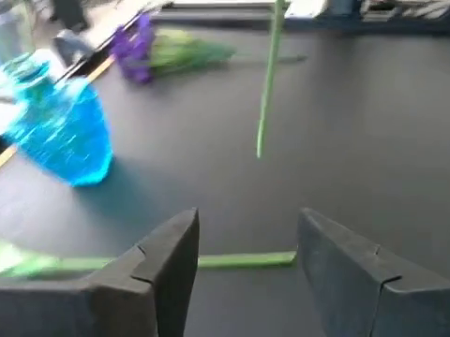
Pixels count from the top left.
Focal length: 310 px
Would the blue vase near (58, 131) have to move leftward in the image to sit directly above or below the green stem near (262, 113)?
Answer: no
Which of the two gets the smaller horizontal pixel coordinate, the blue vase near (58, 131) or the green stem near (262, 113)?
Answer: the blue vase
